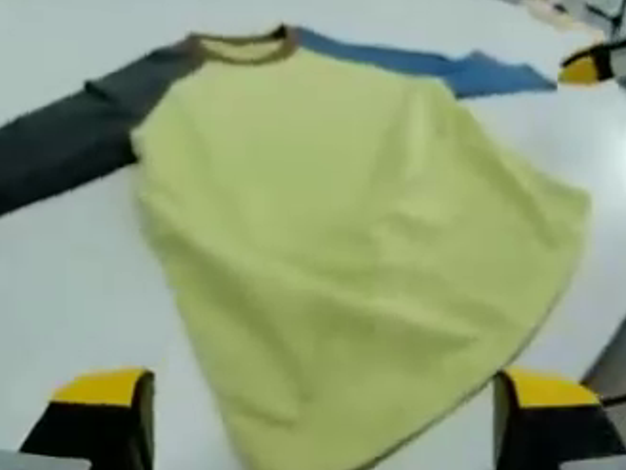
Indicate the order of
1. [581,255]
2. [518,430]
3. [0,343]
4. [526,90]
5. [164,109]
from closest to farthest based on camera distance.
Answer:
[518,430] < [0,343] < [581,255] < [164,109] < [526,90]

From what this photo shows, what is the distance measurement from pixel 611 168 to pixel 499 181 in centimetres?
25.8

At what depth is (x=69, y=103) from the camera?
0.35 meters

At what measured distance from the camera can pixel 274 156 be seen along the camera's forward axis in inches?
13.08

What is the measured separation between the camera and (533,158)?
418mm

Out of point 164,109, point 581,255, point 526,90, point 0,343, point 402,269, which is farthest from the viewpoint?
point 526,90

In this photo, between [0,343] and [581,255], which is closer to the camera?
[0,343]

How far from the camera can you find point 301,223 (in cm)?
27.9

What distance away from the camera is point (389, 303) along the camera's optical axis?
0.782 feet

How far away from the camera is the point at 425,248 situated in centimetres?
27.9

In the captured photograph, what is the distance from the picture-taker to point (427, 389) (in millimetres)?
201

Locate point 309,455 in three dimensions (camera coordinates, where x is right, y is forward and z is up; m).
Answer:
(-0.002, 0.168, -0.102)

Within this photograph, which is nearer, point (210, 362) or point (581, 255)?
point (210, 362)

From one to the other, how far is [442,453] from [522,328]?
0.352ft

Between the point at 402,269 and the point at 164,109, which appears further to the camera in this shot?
the point at 164,109

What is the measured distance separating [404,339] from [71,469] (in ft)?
0.62

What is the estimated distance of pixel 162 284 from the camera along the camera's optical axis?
23.2 centimetres

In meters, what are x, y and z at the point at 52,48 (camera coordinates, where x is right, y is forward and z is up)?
(-0.418, 0.495, 0.284)

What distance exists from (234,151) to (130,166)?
3.55 inches

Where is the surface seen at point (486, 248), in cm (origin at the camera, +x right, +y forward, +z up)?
(13.1, 28.9, -1.2)

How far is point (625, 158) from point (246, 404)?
0.63 metres

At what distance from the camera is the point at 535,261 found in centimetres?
28.7

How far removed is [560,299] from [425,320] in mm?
122
